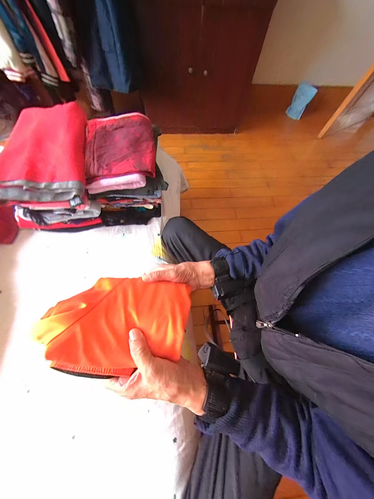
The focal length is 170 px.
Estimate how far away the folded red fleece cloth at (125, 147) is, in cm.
48.7
